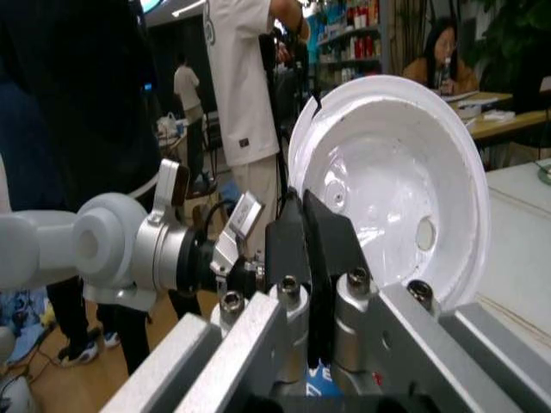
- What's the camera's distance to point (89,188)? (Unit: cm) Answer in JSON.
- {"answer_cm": 105.5}
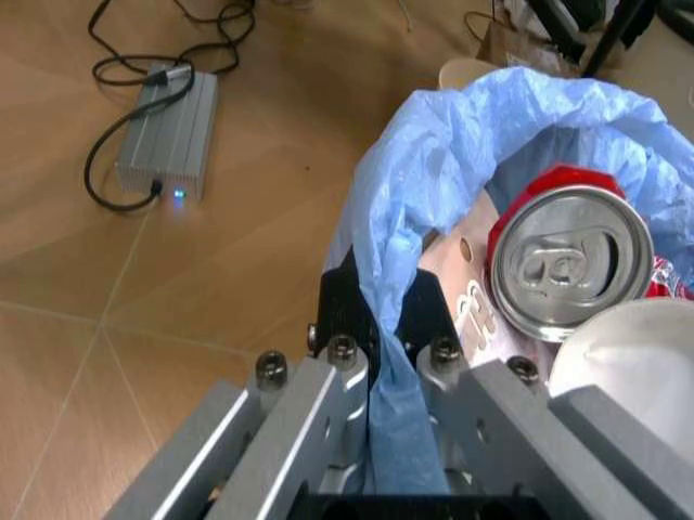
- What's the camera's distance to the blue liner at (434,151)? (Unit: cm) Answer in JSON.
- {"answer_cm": 11.4}
